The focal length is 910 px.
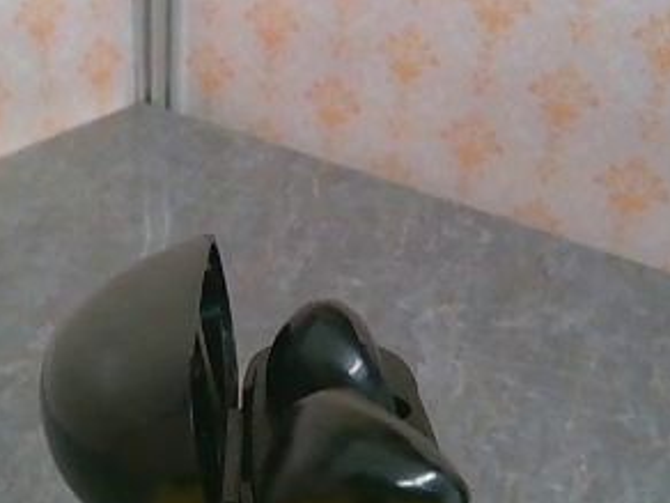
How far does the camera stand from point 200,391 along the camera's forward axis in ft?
0.252

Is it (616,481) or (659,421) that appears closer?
(616,481)

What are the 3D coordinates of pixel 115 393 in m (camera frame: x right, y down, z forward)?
(-0.018, 0.012, 0.075)

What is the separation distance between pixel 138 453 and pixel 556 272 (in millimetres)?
629

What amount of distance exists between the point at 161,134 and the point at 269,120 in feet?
0.385

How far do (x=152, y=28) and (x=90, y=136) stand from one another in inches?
5.86

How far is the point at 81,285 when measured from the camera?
597 millimetres

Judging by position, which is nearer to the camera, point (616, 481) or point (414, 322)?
point (616, 481)

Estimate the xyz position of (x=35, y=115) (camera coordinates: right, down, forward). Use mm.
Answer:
(-271, -122, 816)

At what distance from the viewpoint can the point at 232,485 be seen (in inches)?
3.19

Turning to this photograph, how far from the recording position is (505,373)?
55.6cm

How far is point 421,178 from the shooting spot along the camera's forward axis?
0.832 meters

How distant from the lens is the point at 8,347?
1.747 feet

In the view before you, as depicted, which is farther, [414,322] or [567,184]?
[567,184]

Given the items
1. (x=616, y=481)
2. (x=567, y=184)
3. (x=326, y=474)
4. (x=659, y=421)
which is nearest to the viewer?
(x=326, y=474)

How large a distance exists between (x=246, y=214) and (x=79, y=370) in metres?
0.630

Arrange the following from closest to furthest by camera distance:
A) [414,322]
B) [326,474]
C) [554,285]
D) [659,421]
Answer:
[326,474] → [659,421] → [414,322] → [554,285]

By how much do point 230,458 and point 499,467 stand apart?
42.1 cm

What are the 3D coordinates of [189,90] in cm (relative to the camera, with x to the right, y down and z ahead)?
(-15.0, -16.5, 92.9)

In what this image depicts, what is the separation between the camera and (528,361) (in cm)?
57.1

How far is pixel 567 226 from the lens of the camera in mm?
778

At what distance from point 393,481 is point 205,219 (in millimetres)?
635

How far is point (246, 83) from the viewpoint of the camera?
0.889m
